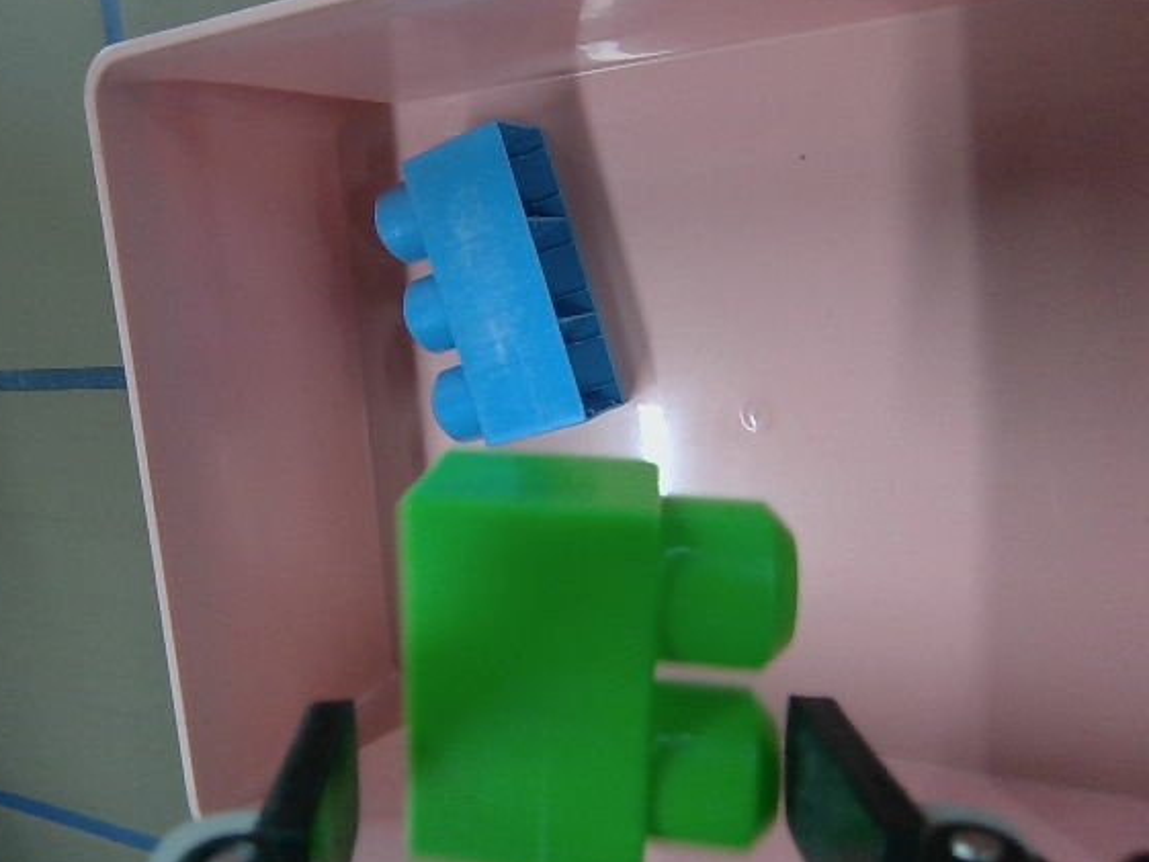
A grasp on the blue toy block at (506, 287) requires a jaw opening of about 2 inches.
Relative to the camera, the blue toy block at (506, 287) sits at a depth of 12 inches.
